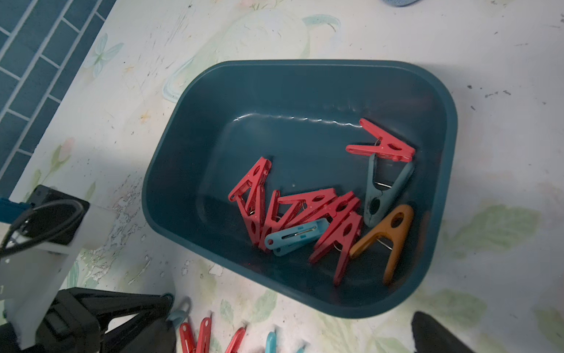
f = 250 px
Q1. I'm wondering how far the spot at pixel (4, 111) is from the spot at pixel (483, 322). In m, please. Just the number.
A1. 0.799

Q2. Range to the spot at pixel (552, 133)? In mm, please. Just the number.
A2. 183

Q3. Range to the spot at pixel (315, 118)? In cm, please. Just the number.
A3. 26.3

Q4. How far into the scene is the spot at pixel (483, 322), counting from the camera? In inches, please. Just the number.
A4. 6.3

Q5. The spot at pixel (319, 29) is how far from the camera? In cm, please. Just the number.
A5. 31.3

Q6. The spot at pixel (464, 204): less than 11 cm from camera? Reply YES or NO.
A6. NO

